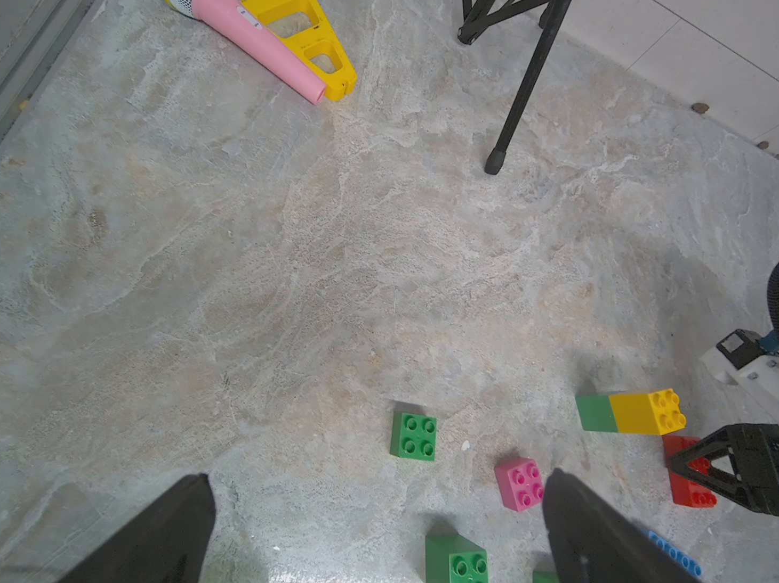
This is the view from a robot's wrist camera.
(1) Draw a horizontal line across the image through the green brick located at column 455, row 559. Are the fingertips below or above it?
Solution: Above.
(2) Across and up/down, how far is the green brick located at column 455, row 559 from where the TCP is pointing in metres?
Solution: 0.056 m right and 0.192 m down.
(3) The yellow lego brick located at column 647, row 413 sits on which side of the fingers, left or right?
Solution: Right.
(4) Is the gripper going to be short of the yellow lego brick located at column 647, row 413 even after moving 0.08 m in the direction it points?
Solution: Yep.
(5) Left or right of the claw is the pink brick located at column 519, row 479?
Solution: Right.
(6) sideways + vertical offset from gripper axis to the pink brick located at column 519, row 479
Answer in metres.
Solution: 0.121 m right and 0.188 m down.
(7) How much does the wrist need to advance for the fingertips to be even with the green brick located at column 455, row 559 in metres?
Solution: About 0.083 m.
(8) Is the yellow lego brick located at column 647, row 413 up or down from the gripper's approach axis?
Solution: Down.
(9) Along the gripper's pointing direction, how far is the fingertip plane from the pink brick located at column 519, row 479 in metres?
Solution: About 0.139 m.
